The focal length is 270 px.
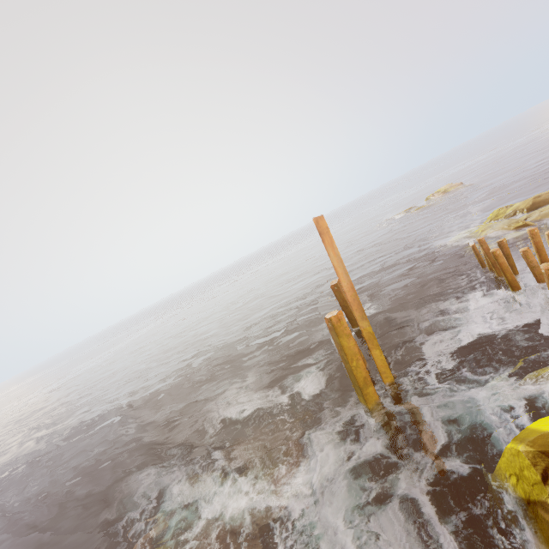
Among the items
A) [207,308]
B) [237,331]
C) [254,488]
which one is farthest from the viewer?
[207,308]

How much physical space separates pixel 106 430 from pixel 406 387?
19122 mm

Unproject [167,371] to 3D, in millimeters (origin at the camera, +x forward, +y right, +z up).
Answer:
(24375, -9483, -8646)

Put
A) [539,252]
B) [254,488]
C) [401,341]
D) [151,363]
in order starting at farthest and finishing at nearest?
[151,363] > [401,341] > [539,252] > [254,488]

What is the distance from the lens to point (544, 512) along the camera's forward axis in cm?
364

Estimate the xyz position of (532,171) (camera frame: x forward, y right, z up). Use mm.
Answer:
(28266, 26543, 10555)

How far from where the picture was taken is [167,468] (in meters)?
10.8

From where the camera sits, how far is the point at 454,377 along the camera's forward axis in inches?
319

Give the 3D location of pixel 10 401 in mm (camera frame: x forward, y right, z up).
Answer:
(73438, -70569, -34080)

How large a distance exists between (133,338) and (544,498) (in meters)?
81.7

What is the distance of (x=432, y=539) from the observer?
4.92 metres

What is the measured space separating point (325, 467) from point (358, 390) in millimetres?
2260

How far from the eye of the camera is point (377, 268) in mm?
22938

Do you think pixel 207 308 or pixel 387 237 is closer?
pixel 387 237

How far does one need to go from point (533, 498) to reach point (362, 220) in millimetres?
69863

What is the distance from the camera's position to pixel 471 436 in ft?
20.6

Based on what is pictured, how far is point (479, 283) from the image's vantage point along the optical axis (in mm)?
12453

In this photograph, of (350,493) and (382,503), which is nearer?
(382,503)

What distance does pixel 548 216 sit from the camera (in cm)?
1308

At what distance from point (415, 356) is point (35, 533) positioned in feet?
54.1

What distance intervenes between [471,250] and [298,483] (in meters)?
15.3

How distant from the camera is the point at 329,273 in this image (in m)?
30.0

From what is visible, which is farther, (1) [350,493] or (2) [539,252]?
(2) [539,252]
